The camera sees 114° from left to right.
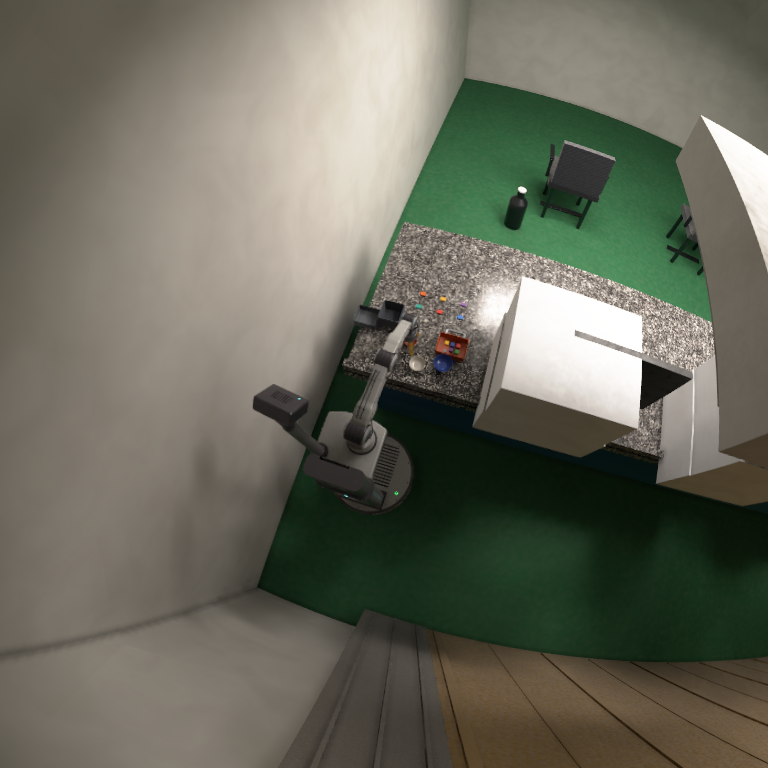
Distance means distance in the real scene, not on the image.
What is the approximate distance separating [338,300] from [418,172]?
2193 mm

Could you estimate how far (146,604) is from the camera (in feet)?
3.922

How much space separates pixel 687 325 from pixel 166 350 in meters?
2.920

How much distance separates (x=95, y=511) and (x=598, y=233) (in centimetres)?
451.1

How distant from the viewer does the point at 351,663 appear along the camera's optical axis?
1.356 m

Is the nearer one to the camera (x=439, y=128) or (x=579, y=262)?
(x=579, y=262)

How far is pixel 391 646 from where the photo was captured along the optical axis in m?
1.690

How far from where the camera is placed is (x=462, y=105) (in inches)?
172.89

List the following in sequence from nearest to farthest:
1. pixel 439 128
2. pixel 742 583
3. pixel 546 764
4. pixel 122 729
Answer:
pixel 122 729
pixel 546 764
pixel 742 583
pixel 439 128

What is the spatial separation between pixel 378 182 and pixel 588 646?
3862 mm

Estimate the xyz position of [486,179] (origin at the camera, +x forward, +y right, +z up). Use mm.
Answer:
(3756, 1137, 2269)

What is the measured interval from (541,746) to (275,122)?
2.524 metres

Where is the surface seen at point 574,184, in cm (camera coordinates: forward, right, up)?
(292.7, 176.1, 184.4)

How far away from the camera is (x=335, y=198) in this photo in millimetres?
2013

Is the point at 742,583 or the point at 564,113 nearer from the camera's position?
the point at 742,583

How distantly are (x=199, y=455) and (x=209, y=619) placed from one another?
3.002 feet

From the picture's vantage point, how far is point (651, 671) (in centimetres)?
171.0

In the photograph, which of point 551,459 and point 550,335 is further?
point 551,459

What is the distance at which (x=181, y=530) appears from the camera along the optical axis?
55.29 inches

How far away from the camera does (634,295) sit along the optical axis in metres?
2.115

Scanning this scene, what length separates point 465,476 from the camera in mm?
2681

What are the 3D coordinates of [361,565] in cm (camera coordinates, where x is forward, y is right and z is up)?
(249.7, -15.8, -127.5)

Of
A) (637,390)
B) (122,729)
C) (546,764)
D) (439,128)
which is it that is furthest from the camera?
(439,128)
